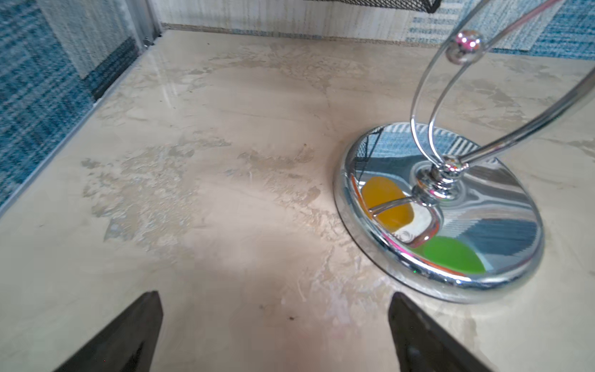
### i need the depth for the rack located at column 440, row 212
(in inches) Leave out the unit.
7.2

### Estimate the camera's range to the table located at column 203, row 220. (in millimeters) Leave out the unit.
183

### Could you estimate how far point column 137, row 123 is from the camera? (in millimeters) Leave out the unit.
234

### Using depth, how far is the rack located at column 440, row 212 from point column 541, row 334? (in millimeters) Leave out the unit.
83

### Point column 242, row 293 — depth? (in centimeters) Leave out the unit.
15.9

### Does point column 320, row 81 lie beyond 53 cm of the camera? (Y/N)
N

